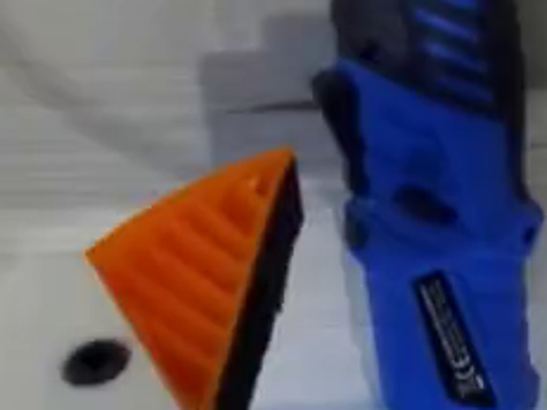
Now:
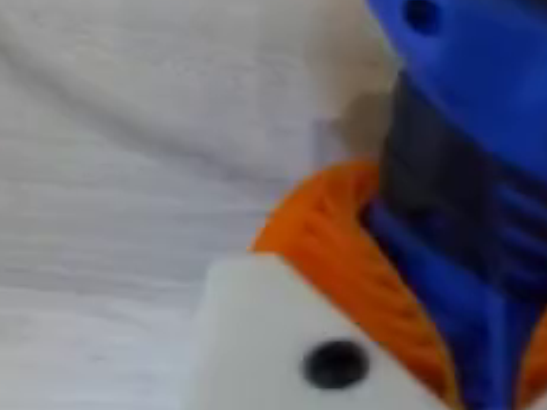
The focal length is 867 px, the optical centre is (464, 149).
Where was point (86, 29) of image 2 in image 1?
out of view
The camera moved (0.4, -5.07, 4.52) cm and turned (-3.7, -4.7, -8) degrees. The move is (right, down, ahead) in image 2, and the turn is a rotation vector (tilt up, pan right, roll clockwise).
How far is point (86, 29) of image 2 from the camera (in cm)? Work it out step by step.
Same point in image 1: out of view, so can't triangulate
Depth ≈ 18.6 cm
